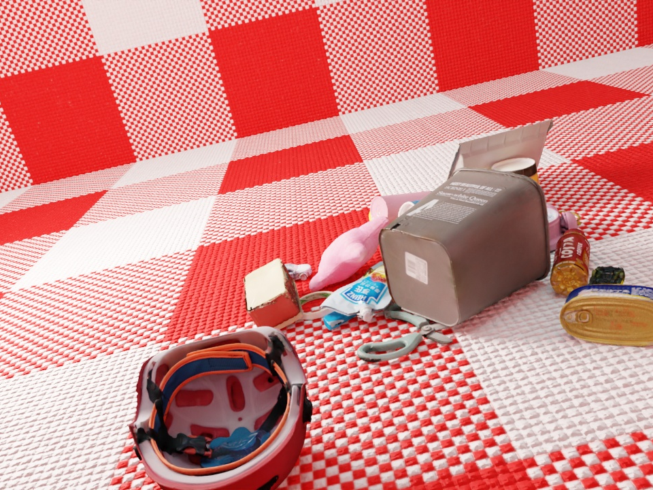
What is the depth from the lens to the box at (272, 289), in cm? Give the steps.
Edges: (257, 268), (286, 326)
Physical size parallel to the image plane ≈ 11.8 cm
Apparent size = √((286 − 257)² + (326 − 268)²) = 65 px
Focal length ≈ 620 px
Distance from the camera = focal length × physical size / apparent size = 620 × 11.8 / 65 = 112.6 cm
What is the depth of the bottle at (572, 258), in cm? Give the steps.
Edges: (572, 228), (567, 295)
Physical size parallel to the image plane ≈ 11.3 cm
Apparent size = √((572 − 567)² + (295 − 228)²) = 67 px
Distance from the camera = focal length × physical size / apparent size = 620 × 11.3 / 67 = 104.6 cm
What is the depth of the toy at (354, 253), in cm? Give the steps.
Edges: (309, 288), (387, 218)
Physical size parallel to the image plane ≈ 20.8 cm
Apparent size = √((387 − 309)² + (288 − 218)²) = 105 px
Distance from the camera = focal length × physical size / apparent size = 620 × 20.8 / 105 = 122.8 cm
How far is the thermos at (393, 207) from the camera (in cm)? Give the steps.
Edges: (372, 199), (428, 193)
Physical size parallel to the image plane ≈ 12.7 cm
Apparent size = √((428 − 372)² + (199 − 193)²) = 56 px
Distance from the camera = focal length × physical size / apparent size = 620 × 12.7 / 56 = 140.6 cm
